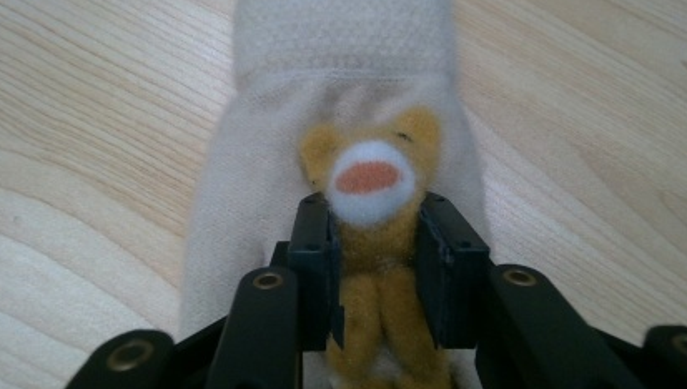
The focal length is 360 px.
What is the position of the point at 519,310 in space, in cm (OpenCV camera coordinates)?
(2.9, 1.9, 5.9)

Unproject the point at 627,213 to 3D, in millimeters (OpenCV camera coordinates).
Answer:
(100, 7, 127)

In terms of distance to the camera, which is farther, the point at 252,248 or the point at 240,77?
the point at 240,77

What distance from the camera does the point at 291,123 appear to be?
0.335 feet

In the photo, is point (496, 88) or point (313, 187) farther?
point (496, 88)

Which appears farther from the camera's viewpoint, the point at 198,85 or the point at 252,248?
the point at 198,85

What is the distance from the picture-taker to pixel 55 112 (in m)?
0.122

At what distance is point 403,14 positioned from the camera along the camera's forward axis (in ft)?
0.348

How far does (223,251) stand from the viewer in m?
0.098

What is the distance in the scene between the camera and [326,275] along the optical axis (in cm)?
7.3

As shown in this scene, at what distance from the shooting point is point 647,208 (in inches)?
5.04

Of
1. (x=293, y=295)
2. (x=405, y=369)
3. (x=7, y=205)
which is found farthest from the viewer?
(x=7, y=205)

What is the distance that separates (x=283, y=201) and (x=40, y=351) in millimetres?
86

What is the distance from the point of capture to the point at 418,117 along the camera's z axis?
0.098 metres

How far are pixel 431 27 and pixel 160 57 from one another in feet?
0.311

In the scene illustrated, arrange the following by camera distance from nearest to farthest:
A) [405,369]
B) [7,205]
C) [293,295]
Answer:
1. [293,295]
2. [405,369]
3. [7,205]

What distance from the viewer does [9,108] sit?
0.121 metres

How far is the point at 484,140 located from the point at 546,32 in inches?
2.14

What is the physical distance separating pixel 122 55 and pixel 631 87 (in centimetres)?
19.0

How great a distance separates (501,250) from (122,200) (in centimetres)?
12.6

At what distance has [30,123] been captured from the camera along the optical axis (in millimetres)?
121

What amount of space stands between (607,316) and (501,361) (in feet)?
0.274

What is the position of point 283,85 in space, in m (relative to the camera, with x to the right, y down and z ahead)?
(-0.017, -0.032, 0.105)
